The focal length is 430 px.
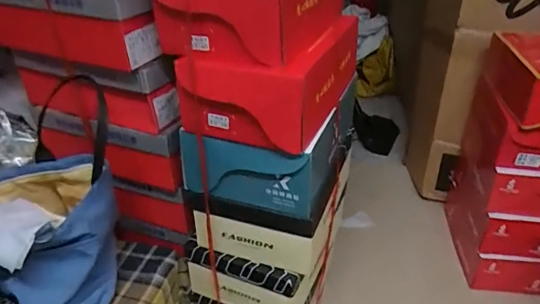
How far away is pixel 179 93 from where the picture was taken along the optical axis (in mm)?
598

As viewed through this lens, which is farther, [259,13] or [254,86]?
[259,13]

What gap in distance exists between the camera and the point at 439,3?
4.471ft

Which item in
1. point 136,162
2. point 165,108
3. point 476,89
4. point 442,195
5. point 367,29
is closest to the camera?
point 165,108

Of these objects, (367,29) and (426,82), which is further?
(367,29)

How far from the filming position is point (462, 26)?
1.131 metres

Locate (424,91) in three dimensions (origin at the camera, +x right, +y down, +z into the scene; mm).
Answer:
(538, -211, 1505)

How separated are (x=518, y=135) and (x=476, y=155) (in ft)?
0.870

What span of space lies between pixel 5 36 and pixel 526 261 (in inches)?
47.31

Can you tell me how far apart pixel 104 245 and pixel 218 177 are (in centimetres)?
19.8

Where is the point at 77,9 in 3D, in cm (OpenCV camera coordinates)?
(-27.7, -20.5, 62.3)

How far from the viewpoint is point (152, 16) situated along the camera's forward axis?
0.595 meters

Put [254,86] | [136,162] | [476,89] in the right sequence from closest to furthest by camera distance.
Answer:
[254,86], [136,162], [476,89]

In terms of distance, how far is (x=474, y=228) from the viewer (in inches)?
41.26

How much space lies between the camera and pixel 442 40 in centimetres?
140.2

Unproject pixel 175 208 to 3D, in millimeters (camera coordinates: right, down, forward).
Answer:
(-177, 105, 811)

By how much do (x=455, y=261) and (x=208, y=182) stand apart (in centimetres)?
75.8

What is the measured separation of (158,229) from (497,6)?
979 mm

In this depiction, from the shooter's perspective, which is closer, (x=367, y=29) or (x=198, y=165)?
(x=198, y=165)

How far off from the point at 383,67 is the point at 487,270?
1.162 meters

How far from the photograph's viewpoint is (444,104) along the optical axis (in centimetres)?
125.9

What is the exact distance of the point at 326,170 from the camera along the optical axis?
0.679 metres

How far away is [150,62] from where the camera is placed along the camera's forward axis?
63.6 cm
